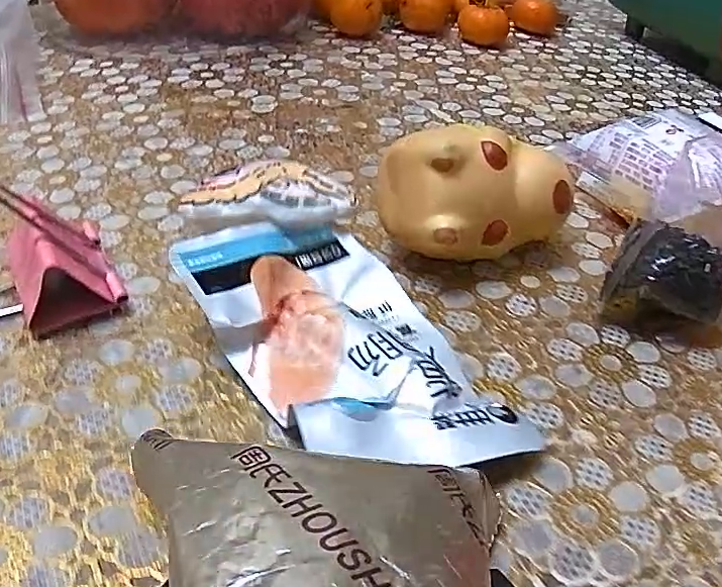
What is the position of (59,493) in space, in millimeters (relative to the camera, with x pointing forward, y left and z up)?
(179, 78, -50)

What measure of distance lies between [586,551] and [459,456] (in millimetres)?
42

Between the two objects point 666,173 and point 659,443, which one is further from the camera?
point 666,173

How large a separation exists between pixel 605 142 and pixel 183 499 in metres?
0.252

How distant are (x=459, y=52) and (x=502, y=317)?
28.1 cm

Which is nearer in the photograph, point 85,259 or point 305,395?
point 305,395

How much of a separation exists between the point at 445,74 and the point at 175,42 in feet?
0.551

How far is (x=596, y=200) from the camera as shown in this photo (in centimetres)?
32.7

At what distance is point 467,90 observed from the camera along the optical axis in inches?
16.53

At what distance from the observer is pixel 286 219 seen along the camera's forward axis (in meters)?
0.247

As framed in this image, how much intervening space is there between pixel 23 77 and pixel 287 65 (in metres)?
0.150

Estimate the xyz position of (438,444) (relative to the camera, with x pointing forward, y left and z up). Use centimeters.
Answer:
(18.5, -1.9, -3.7)

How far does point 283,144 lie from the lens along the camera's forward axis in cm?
34.3

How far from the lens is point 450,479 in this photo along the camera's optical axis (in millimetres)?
138

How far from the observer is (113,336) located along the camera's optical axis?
22.9cm

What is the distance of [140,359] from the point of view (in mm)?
221

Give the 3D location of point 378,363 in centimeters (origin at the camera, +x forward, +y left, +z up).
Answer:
(20.5, -0.5, -1.9)

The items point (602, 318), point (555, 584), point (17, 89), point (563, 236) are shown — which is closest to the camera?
point (555, 584)

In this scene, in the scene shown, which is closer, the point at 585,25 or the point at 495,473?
the point at 495,473

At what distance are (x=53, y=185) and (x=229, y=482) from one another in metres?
0.222

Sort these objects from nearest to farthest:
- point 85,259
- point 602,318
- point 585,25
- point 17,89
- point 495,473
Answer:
point 495,473, point 85,259, point 602,318, point 17,89, point 585,25

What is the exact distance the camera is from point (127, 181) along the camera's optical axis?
0.307 m

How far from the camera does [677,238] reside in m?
0.247
